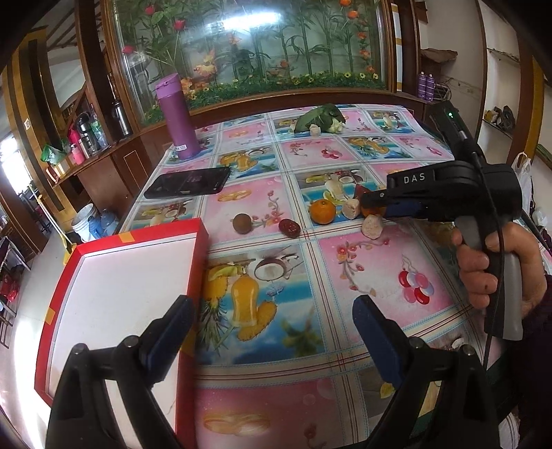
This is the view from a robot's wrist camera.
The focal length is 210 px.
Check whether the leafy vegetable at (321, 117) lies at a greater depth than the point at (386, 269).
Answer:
Yep
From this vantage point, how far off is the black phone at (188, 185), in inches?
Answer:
It's roughly 13.8 in from the lens.
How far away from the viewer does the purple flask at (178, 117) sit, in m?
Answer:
It's roughly 0.404 m from the lens.
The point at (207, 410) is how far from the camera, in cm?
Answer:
Around 12.4 cm.
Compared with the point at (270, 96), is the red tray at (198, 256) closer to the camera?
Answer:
Yep
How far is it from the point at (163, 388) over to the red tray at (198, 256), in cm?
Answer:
approx 13.7 cm
